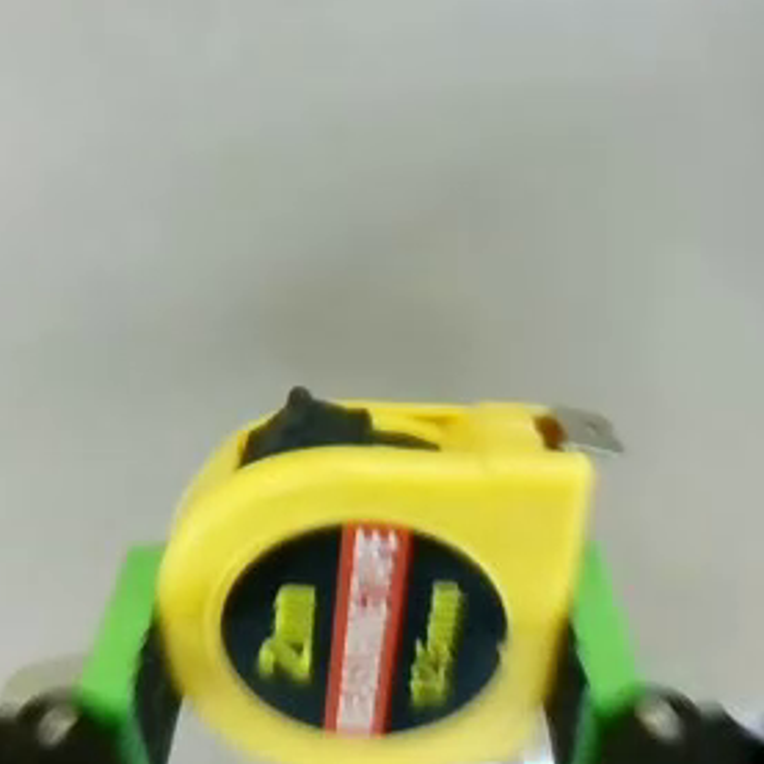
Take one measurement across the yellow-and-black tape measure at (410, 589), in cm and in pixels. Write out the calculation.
True size: about 5.0 cm
Opposite edges: (158, 573), (568, 600)
Apparent size = sqrt((568 - 158)^2 + (600 - 573)^2) = 411 px
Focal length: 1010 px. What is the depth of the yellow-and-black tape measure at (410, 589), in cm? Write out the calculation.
Depth = focal length * true size / apparent size = 1010 * 5.0 / 411 = 12.3 cm
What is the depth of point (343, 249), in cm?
24.8
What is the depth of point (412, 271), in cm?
25.0
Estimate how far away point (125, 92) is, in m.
0.23
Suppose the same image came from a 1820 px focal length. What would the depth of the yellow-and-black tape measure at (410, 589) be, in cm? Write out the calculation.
Depth = focal length * true size / apparent size = 1820 * 5.0 / 411 = 22.1 cm
